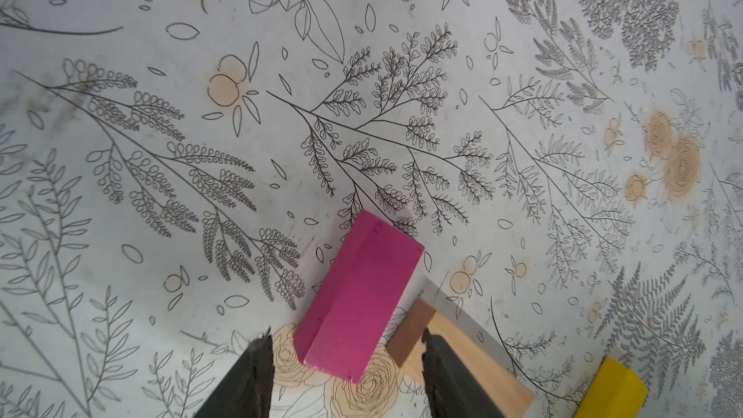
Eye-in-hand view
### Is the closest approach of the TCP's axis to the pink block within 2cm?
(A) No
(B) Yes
B

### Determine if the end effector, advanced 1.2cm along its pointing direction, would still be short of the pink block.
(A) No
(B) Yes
B

